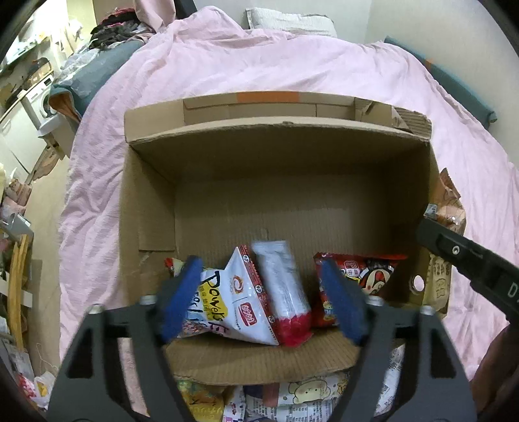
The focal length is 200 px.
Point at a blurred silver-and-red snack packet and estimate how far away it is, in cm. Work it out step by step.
Position in the image: (284, 289)
Endpoints: (267, 296), (302, 286)
Span in the image = √((302 − 267)² + (296 − 286)²) = 36 px
Real span ≈ 3.4 cm
Distance from the camera = focal length × real span ÷ span in the image = 200 × 3.4 ÷ 36 = 18.9 cm
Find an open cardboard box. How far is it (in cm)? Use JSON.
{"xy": [227, 208], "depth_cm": 21.9}
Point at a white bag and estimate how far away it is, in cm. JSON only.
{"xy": [234, 302], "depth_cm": 15.0}
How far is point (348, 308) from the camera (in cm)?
7.3
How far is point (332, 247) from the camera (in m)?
0.214
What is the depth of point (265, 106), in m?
0.278
